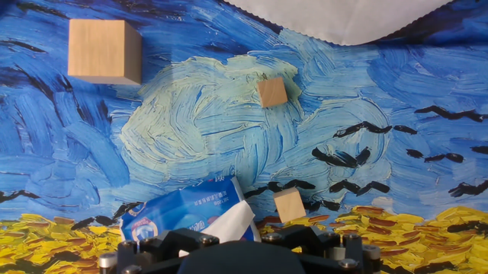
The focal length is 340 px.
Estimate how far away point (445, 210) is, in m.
0.429
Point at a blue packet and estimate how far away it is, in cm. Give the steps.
Position in the image: (187, 208)
Opposite edges: (122, 234), (241, 191)
Size in the image = √((241 − 122)² + (234 − 191)²) = 127 px
True size ≈ 14.0 cm
Depth = focal length × true size ÷ size in the image = 340 × 14.0 ÷ 127 = 37.5 cm
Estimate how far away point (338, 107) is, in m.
0.426
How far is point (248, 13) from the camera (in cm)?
42.3
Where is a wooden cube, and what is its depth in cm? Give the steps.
Position in the image: (105, 41)
Opposite edges: (69, 51), (141, 52)
Size in the image = √((141 − 69)² + (52 − 51)²) = 72 px
True size ≈ 7.8 cm
Depth = focal length × true size ÷ size in the image = 340 × 7.8 ÷ 72 = 36.8 cm
